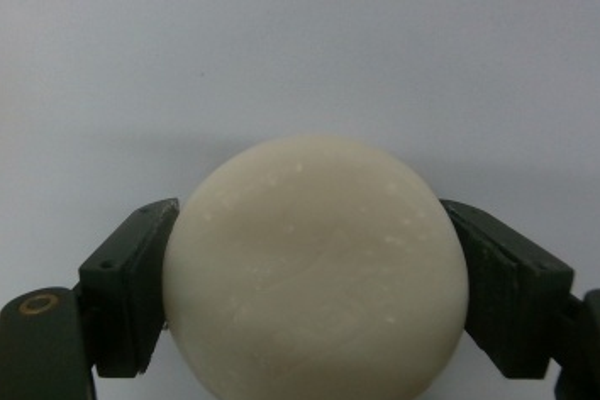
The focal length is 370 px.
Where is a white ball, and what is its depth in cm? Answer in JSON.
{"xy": [317, 277], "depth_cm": 7.2}
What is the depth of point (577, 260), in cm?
9.9
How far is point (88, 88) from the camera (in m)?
0.11
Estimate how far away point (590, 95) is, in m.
0.09
